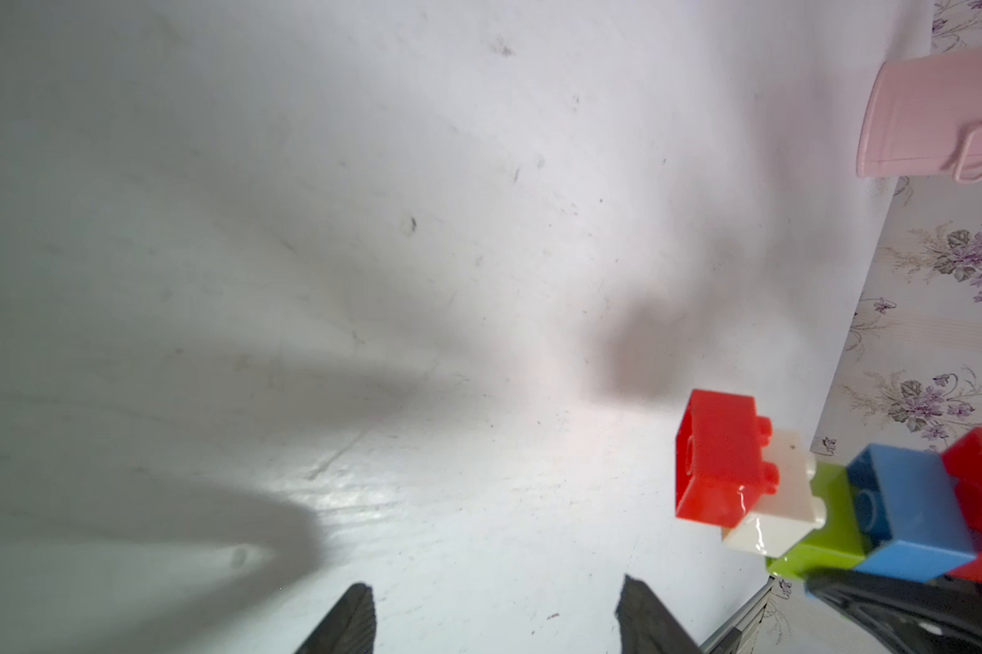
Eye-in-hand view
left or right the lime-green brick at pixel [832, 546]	right
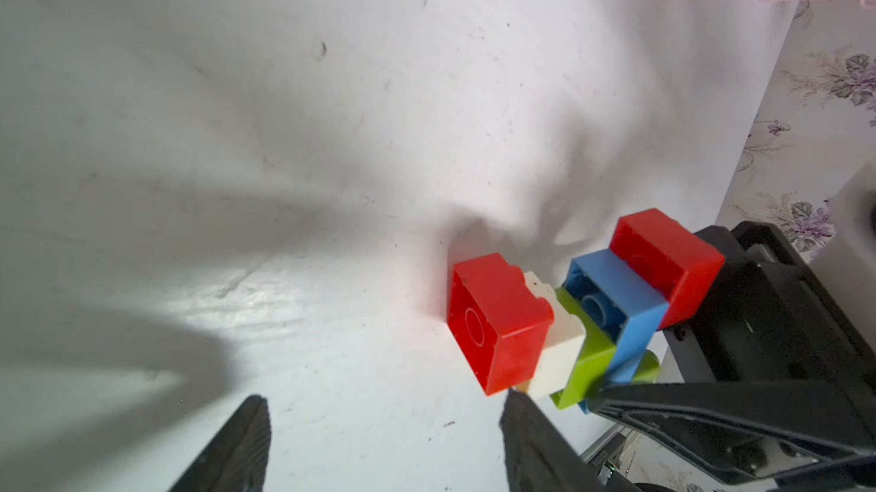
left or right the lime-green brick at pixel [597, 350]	right
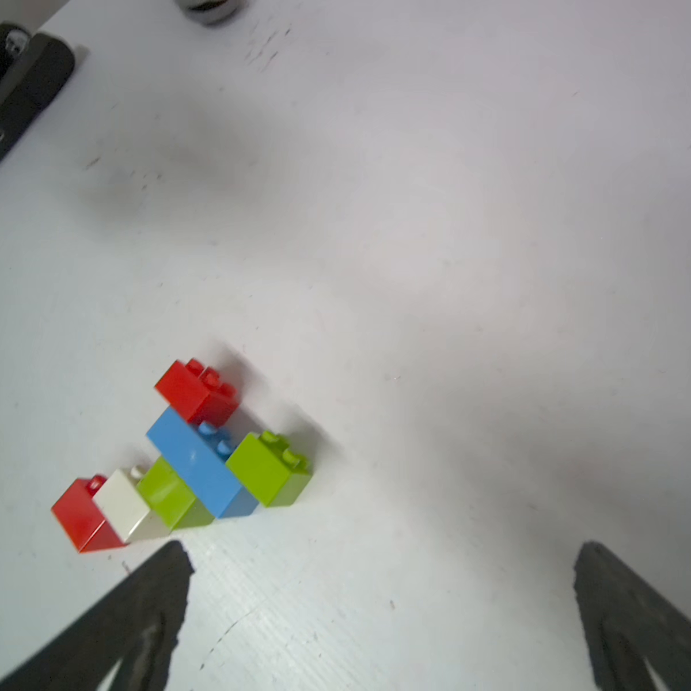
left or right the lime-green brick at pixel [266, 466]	left
